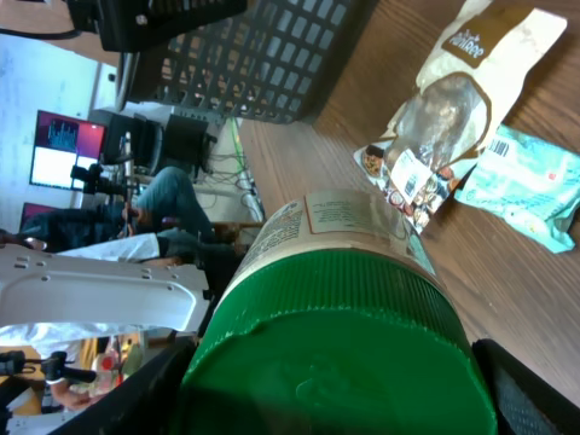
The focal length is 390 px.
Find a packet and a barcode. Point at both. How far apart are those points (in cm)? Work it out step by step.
Packet: at (532, 181), depth ≈ 30.6 cm
Barcode: at (499, 145), depth ≈ 33.6 cm
Difference in the image plane ≈ 3.7 cm
Depth difference = 33.6 − 30.6 = 3.0 cm
Straight-line distance = √(difference in the image plane² + depth difference²) = √(3.7² + 3.0²) = 4.8 cm
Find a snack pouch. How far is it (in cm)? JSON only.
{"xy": [497, 40], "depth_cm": 33.7}
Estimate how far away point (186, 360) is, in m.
0.08
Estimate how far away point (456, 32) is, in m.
0.39
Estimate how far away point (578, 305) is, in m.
0.29
